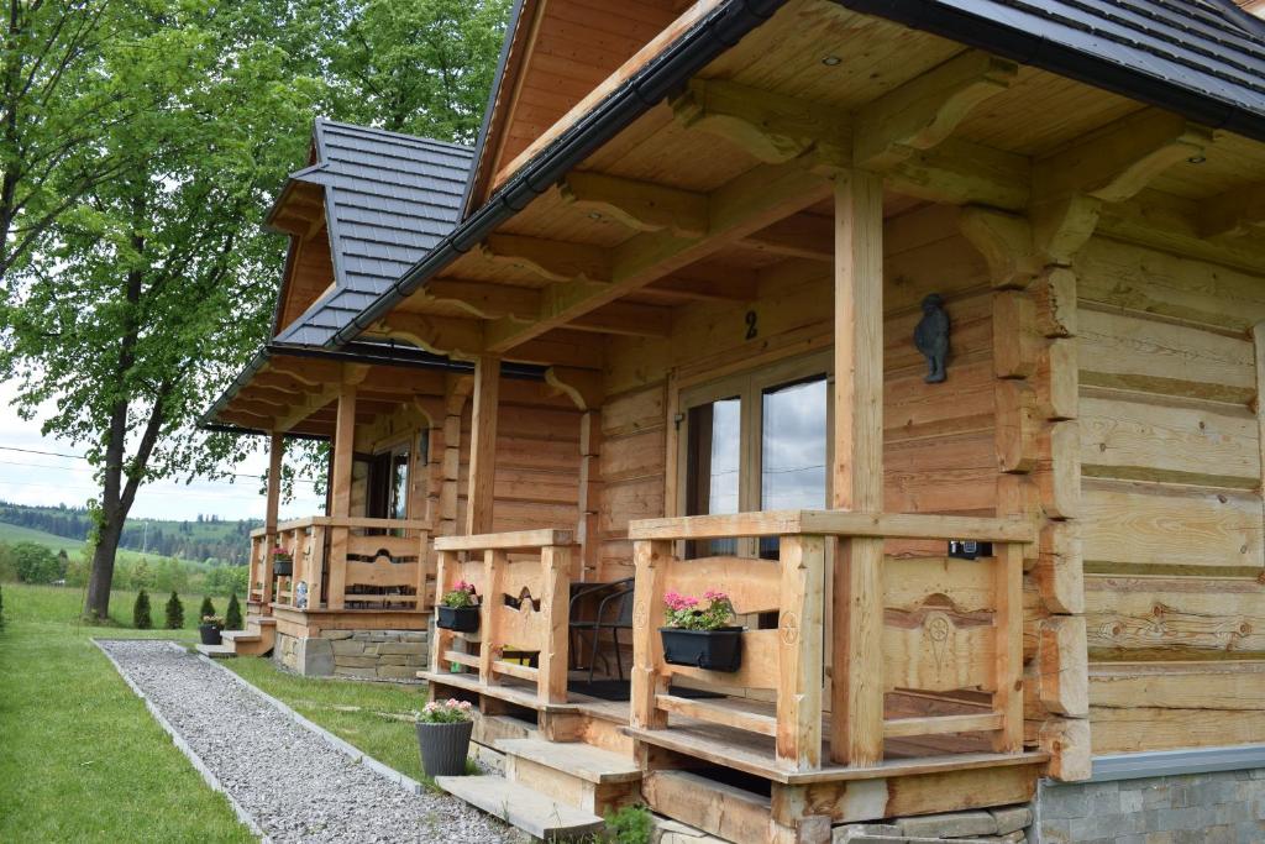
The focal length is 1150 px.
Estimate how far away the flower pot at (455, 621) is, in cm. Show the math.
Edges: (436, 620), (480, 620)
Real span ~ 28.1 cm
Apparent span = 480 - 436 = 44 px
Depth = focal length * real span / apparent span = 1150 * 28.1 / 44 = 734.4 cm
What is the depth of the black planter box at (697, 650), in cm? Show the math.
Edges: (662, 650), (743, 650)
Real span ~ 31.2 cm
Apparent span = 743 - 662 = 81 px
Depth = focal length * real span / apparent span = 1150 * 31.2 / 81 = 443.0 cm
